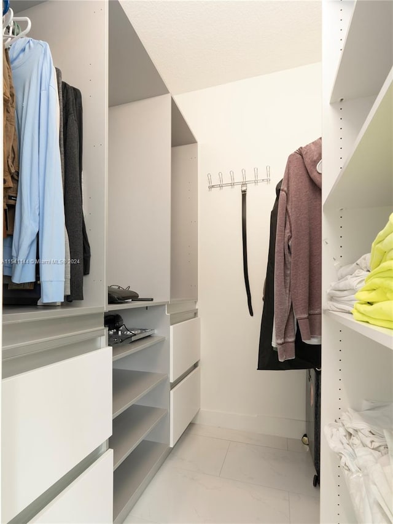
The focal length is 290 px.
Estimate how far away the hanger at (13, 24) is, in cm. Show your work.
Opposite edges: (9, 8), (9, 46)
Actual size ≈ 13.1 cm
Apparent size = 46 − 8 = 38 px
Depth = focal length × actual size / apparent size = 290 × 13.1 / 38 = 100.0 cm
